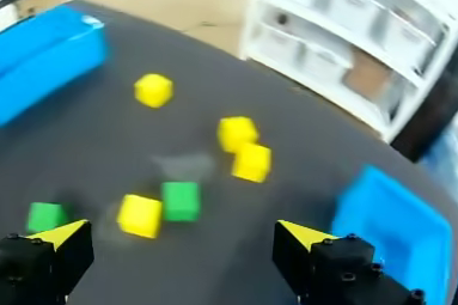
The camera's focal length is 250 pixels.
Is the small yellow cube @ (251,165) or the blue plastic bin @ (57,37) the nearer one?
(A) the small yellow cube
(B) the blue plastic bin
A
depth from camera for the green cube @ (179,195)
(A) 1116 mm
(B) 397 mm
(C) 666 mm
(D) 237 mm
D
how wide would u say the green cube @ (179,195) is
34 mm.
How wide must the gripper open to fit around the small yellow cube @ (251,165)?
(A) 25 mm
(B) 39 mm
B
